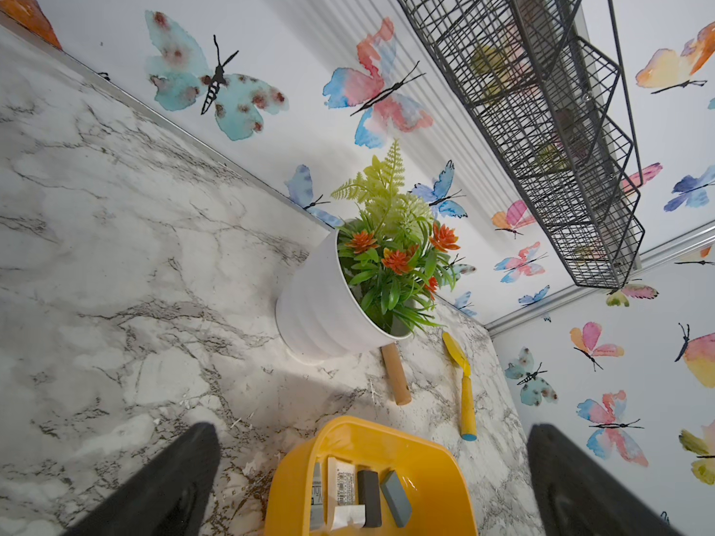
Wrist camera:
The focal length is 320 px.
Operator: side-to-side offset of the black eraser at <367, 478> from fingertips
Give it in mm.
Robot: left 3 millimeters
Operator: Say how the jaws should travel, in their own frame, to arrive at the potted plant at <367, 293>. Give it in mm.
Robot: left 3 millimeters, down 84 millimeters and forward 197 millimeters
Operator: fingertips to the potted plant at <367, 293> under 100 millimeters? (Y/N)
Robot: N
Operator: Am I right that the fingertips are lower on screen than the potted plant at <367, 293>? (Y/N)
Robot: Y
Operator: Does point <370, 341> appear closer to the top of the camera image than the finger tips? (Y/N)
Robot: Y
